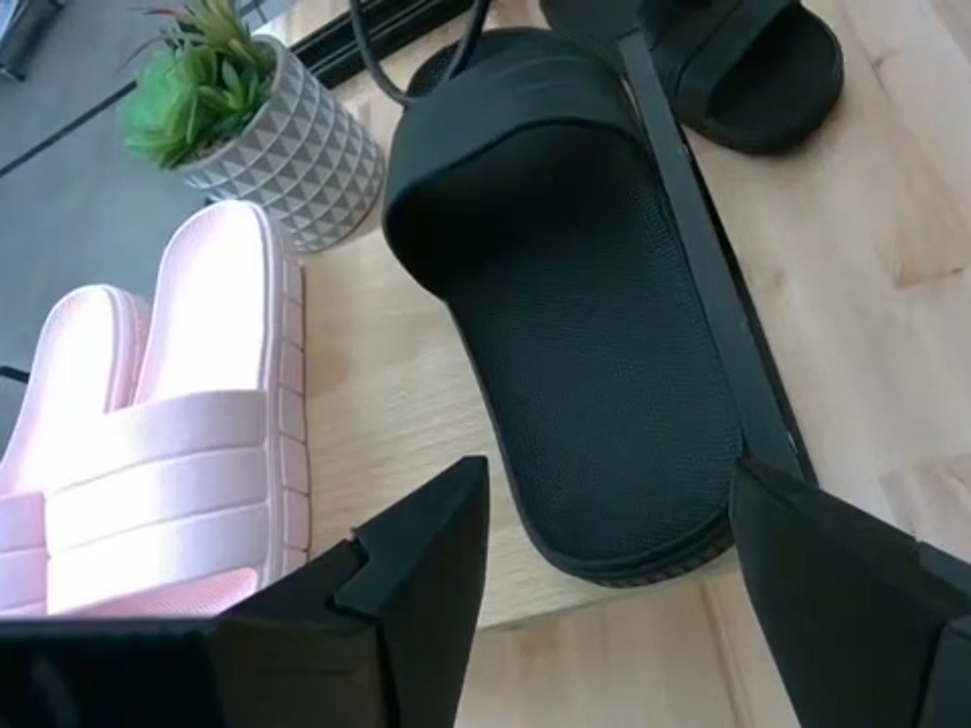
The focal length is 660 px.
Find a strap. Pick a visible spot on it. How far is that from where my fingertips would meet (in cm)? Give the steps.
Where the fingertips would meet: at (612, 485), depth ≈ 11.0 cm
Strap: at (539, 83), depth ≈ 23.9 cm
Forward = object depth − fingertip depth = 23.9 − 11.0 = 12.9 cm
Right of the fingertips ≈ -1.5 cm
Down from the fingertips ≈ -12.4 cm
Straight-line distance = √(forward² + right² + down²) = √(12.9² + (-1.5)² + (-12.4)²) = 18.0 cm
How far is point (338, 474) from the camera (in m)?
0.27
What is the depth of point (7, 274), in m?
2.62
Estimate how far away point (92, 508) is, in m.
0.23
